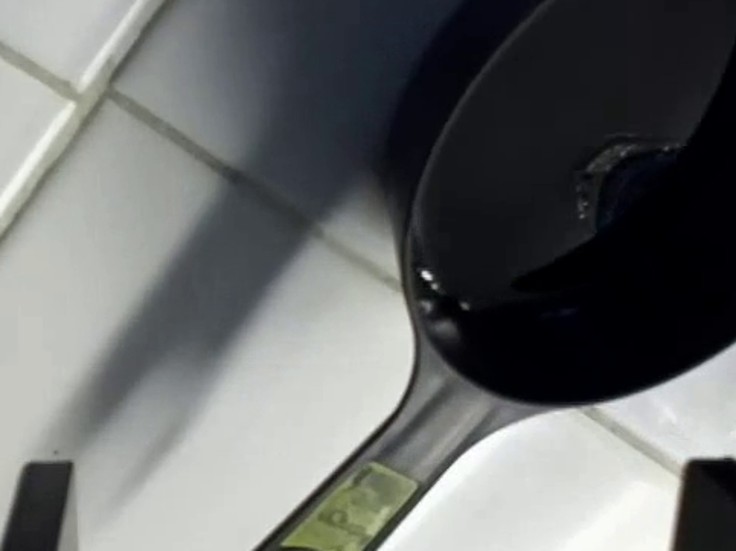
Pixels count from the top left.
Could you figure out which of the spot at (543, 527) and the spot at (733, 34) is farther away?
the spot at (543, 527)

what is the distance from camera to the spot at (567, 455) minus the distance to the spot at (680, 26)
approximately 6.0 centimetres

If I'm looking through this camera, how far away is the spot at (307, 548)?
approximately 22.2 centimetres

For this photo, is the spot at (424, 46) or the spot at (201, 452) closer to the camera?
the spot at (424, 46)

Can you estimate how far the spot at (733, 34) is from the spot at (424, 46)?
approximately 5.7 centimetres

